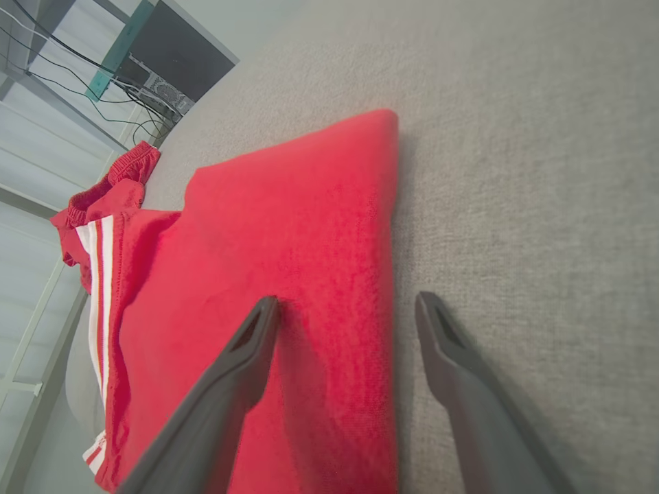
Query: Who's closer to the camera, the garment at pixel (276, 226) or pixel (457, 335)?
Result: pixel (457, 335)
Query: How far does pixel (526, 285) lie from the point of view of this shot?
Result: ~3.2 inches
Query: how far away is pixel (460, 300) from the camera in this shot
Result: ~3.6 inches
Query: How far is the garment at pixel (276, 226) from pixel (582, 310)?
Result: ~3.8 inches
